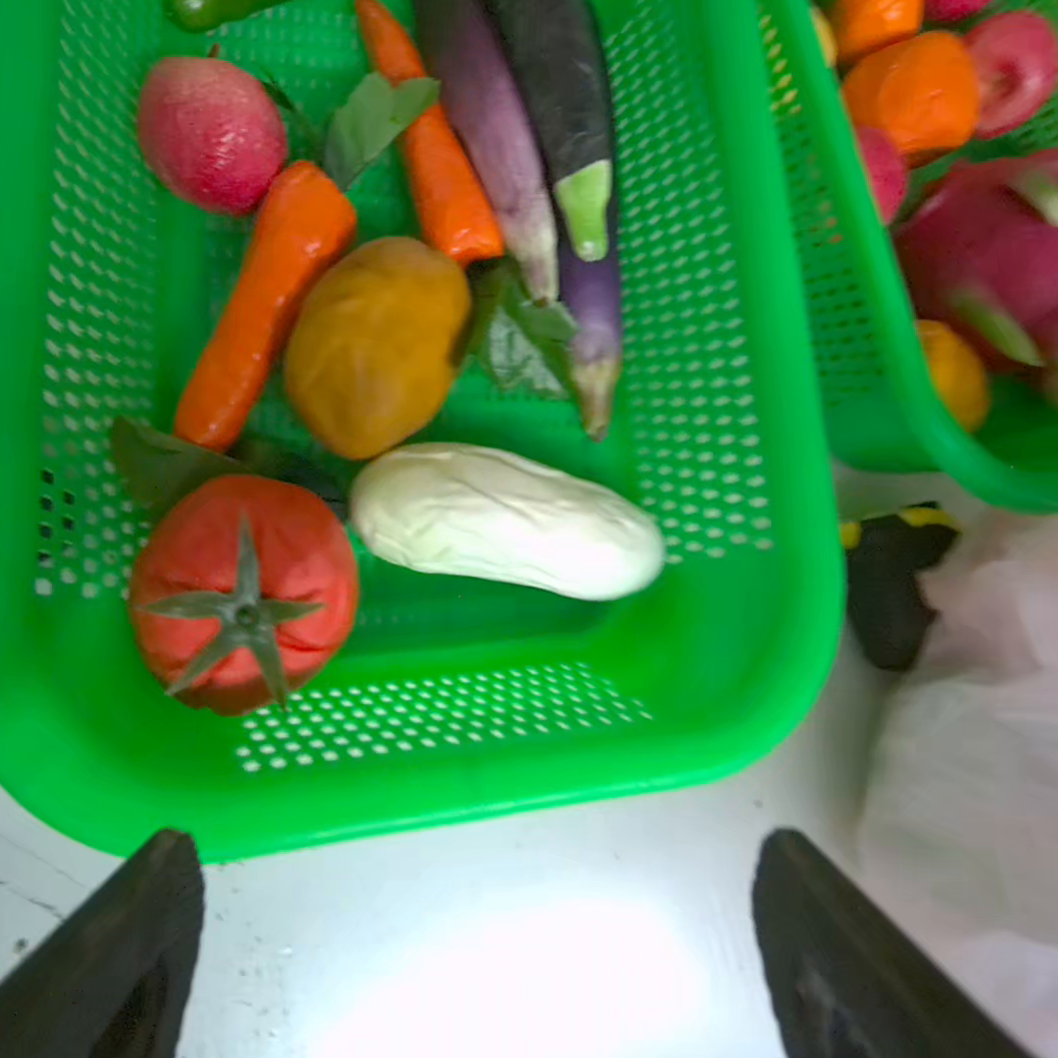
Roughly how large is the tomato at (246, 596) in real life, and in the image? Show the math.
Real size ≈ 6.8 cm
Edges: (168, 514), (318, 671)
Apparent size = √((318 - 168)² + (671 - 514)²) = 217 px
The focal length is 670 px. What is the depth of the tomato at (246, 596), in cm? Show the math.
Distance = focal length · real size / apparent size = 670 · 6.8 / 217 = 21.0 cm
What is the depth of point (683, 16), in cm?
28.0
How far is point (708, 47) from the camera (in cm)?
26.8
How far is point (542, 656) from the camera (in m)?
0.285
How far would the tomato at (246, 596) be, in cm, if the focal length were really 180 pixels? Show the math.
Distance = focal length · real size / apparent size = 180 · 6.8 / 217 = 5.6 cm
